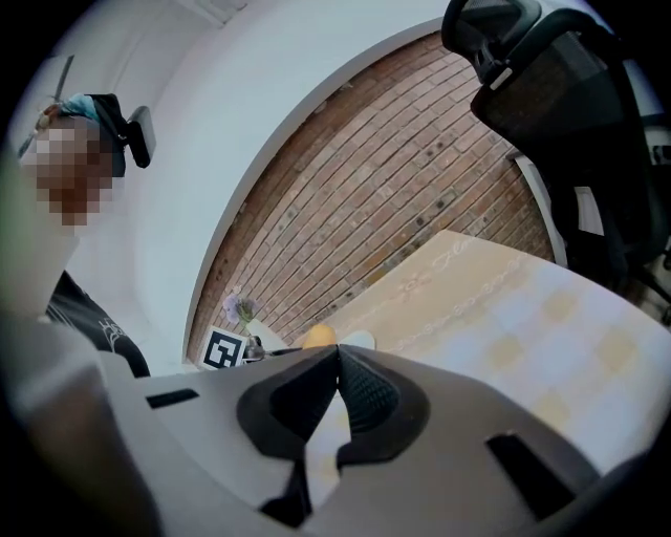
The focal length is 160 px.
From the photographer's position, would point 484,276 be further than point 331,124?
No

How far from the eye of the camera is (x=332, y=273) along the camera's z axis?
0.747 meters

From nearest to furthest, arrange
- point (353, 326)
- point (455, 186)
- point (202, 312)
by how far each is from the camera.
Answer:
point (353, 326), point (455, 186), point (202, 312)

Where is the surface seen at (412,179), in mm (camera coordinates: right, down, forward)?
(298, -350, 544)

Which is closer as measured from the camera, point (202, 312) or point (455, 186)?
point (455, 186)

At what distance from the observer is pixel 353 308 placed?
52.0 cm

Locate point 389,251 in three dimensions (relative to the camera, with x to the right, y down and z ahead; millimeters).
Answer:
(222, -73, 652)

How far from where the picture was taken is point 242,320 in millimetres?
516

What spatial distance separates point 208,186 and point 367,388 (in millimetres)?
982

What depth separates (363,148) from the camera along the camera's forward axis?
54.8 cm

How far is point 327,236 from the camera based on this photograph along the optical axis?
698 mm

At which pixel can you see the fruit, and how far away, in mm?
(318, 337), 254 mm

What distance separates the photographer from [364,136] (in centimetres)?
53.1

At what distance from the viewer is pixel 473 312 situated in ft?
0.556

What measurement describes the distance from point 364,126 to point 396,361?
775 millimetres

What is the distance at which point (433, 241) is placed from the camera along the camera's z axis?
44.0 cm

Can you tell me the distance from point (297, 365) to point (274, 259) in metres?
0.800

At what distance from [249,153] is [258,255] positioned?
50.8 centimetres
